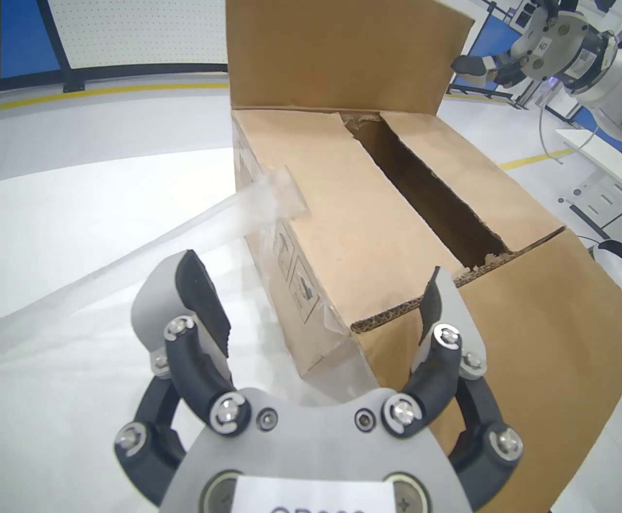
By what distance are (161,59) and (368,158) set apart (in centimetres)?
237.1

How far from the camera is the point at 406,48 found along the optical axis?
0.248m

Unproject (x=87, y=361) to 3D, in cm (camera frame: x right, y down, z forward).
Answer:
(-22.4, 10.2, 21.1)

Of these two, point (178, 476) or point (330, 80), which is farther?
point (330, 80)

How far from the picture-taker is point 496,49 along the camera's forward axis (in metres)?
3.147

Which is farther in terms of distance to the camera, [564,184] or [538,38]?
[564,184]

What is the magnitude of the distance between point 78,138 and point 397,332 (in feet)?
6.371

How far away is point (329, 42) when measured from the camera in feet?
0.700

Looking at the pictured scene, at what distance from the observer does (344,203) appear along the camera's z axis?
17.7cm

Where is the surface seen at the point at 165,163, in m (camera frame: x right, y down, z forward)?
(-0.255, -0.155, 0.378)

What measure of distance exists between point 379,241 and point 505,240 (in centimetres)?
13.4

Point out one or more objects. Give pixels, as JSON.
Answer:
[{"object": "clear tape strip", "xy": [263, 201]}]

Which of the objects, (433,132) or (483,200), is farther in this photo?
(433,132)

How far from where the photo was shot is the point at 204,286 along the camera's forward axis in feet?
0.331

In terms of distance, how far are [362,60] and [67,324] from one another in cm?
41.8

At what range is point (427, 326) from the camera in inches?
4.02

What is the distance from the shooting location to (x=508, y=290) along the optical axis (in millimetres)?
164

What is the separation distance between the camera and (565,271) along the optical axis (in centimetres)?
19.2
